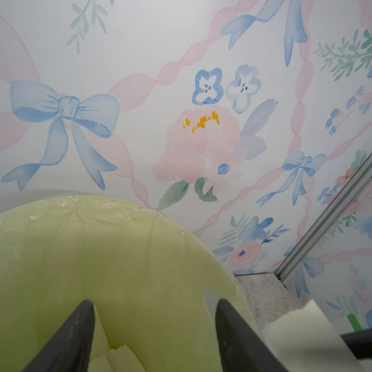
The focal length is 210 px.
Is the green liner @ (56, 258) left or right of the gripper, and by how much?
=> Left by 123 millimeters
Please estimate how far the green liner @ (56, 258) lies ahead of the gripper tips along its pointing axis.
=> About 132 millimeters
